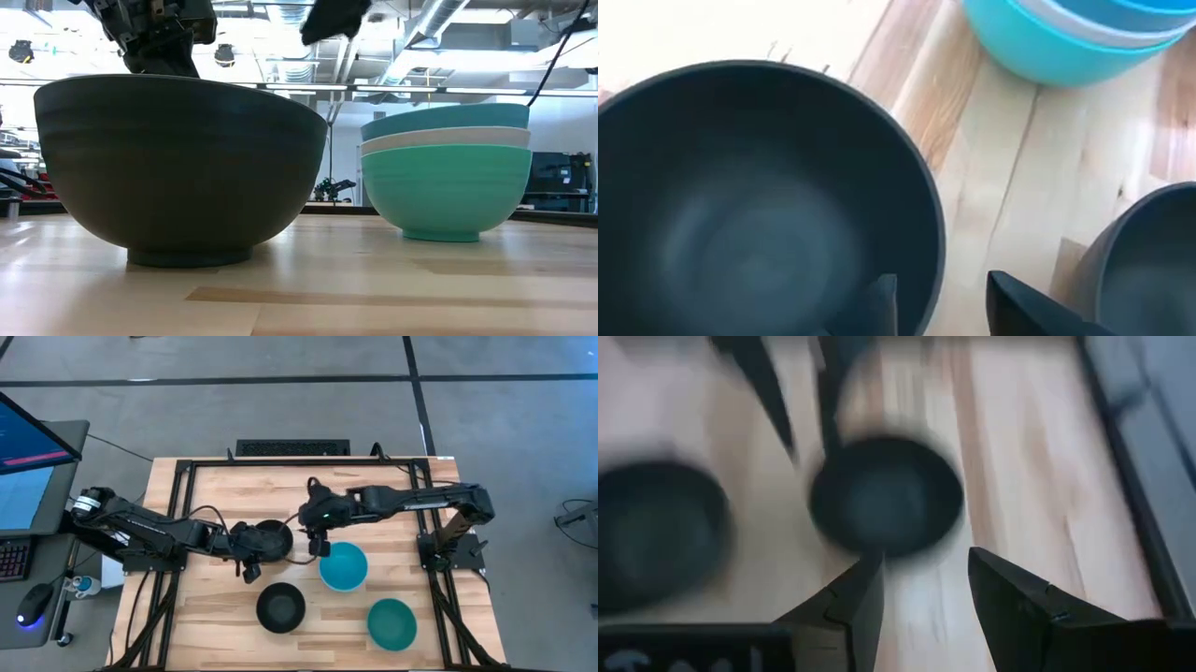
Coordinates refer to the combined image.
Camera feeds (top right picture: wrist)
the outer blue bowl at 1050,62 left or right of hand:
right
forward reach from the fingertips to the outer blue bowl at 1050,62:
158 mm
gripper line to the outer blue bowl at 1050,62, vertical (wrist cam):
59 mm up
